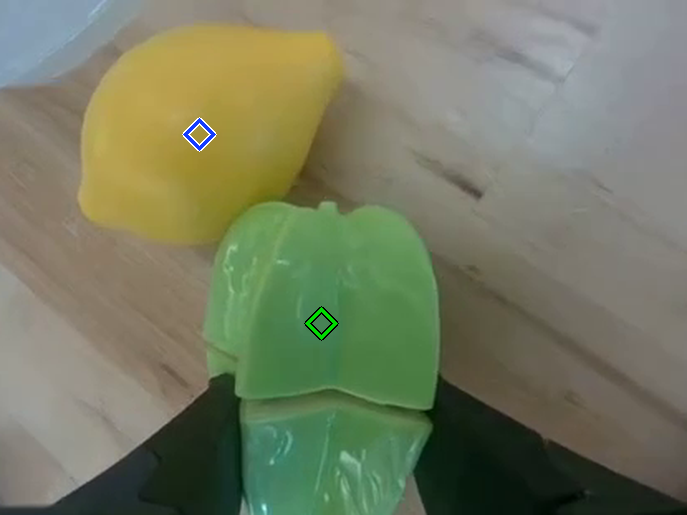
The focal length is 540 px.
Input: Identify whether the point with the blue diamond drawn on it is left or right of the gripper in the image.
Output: Left
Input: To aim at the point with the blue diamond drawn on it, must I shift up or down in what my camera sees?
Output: Up
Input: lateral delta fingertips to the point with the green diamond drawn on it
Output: Left: 3 mm
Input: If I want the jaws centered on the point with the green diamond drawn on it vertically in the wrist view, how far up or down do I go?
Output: Up: 21 mm
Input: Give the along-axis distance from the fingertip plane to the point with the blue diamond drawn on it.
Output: 10 mm
